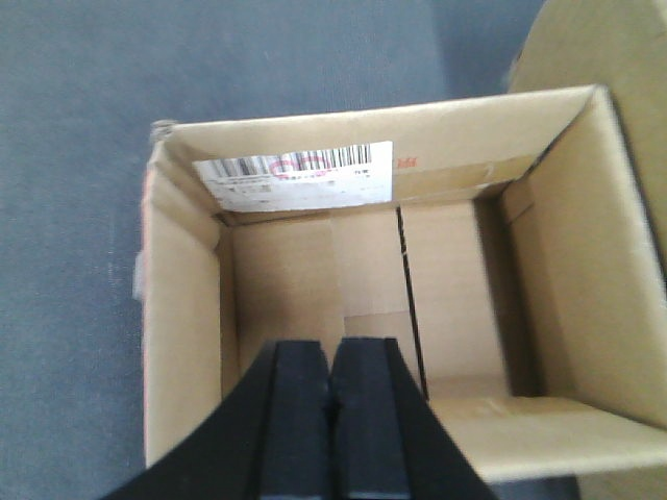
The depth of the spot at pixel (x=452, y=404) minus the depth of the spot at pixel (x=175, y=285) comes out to 6.0 cm.
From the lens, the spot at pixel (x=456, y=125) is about 24.8 cm away.
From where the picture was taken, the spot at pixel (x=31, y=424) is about 35.8 cm away.
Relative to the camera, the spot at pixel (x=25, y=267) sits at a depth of 39.0 cm.
